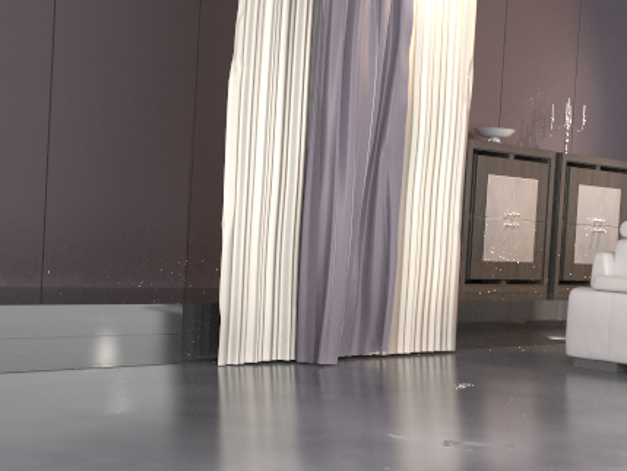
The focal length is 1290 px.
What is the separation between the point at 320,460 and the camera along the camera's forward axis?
405 centimetres

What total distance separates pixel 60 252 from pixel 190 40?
4.97ft

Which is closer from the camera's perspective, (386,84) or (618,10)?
(386,84)

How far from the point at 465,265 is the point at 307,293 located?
2592 mm

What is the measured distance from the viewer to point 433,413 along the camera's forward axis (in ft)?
17.1

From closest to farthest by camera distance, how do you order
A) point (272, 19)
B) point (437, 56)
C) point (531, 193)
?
1. point (272, 19)
2. point (437, 56)
3. point (531, 193)

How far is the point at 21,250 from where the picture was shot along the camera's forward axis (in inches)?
274

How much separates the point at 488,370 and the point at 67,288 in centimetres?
232

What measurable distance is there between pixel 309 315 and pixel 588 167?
430cm

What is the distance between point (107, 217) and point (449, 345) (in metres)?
2.15

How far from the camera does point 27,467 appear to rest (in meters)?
3.71

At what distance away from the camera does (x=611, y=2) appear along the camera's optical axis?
10.9 meters

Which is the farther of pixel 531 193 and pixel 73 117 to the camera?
pixel 531 193

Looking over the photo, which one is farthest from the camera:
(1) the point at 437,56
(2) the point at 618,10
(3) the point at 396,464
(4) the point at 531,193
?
(2) the point at 618,10

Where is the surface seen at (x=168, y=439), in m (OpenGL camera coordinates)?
(-0.48, -0.67, -4.28)

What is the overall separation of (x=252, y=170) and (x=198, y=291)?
3.96 feet

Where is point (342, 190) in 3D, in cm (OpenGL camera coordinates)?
(15, 23, -674)

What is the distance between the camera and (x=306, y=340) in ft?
21.9

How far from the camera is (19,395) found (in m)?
5.09

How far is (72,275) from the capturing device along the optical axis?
7.19 meters

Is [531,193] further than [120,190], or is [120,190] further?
[531,193]

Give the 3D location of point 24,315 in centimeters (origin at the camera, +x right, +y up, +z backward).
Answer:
(-128, -36, -581)

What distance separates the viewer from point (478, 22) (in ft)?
31.6
